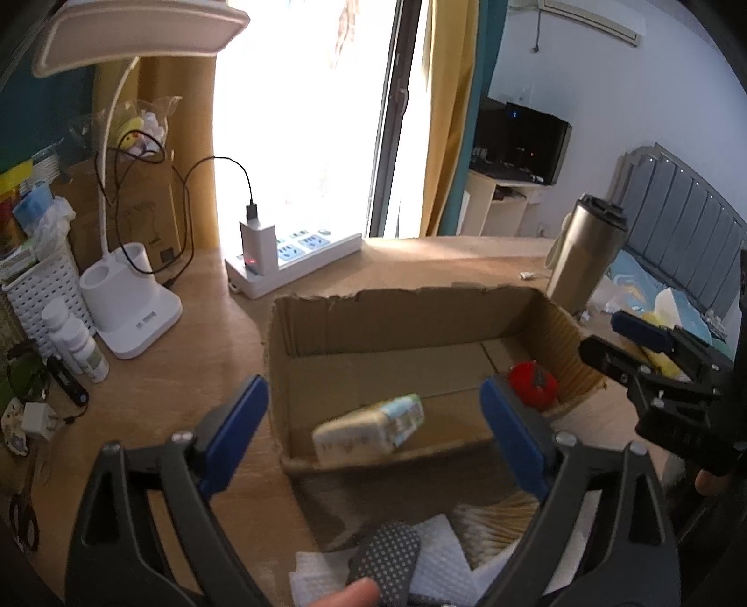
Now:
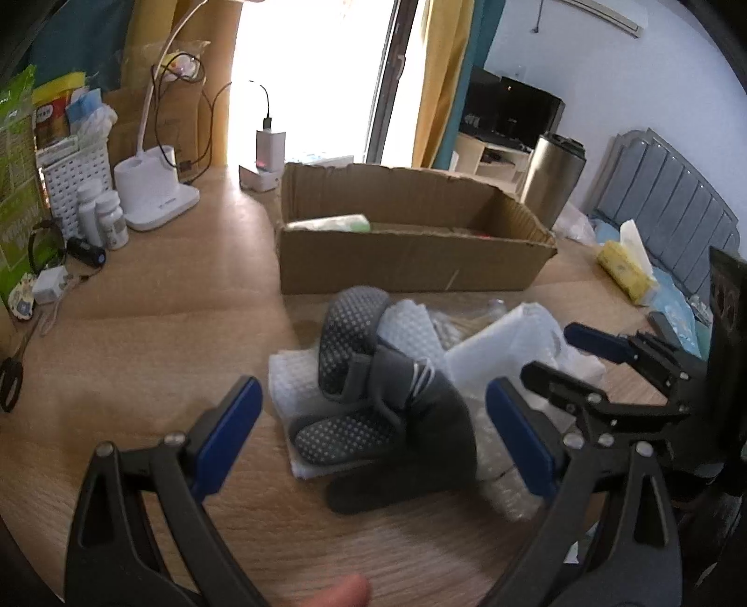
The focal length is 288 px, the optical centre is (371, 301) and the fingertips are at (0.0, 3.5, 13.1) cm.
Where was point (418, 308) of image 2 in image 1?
[449, 543]
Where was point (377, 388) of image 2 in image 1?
out of view
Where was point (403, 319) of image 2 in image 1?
[434, 554]
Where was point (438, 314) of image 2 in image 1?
[470, 511]
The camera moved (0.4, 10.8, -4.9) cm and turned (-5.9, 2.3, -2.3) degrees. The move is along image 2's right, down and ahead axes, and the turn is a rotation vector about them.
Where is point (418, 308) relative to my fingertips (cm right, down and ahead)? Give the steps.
Match in image 1: (449, 543)
Lens distortion: too large to triangulate
Depth ≈ 16.6 cm
Right of the camera = (x − centre x) × depth / focal length = (418 − 371) × 16.6 / 288 = 2.7 cm
Down from the camera = (y − centre y) × depth / focal length = (308 − 301) × 16.6 / 288 = 0.4 cm
From the fingertips = (right, down, depth) − fingertips = (2.7, 0.4, 16.6) − (0.0, 3.5, 13.1) = (2.7, -3.1, 3.5) cm
Between the fingers? no
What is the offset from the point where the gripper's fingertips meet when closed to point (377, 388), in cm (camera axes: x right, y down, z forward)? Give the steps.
Match in image 1: out of view, so can't triangulate
Depth ≈ 12.2 cm
Right of the camera = (x − centre x) × depth / focal length = (377 − 371) × 12.2 / 288 = 0.3 cm
Down from the camera = (y − centre y) × depth / focal length = (388 − 301) × 12.2 / 288 = 3.7 cm
From the fingertips = (right, down, depth) − fingertips = (0.3, 3.7, 12.2) − (0.0, 3.5, 13.1) = (0.3, 0.2, -0.9) cm
Between the fingers? yes
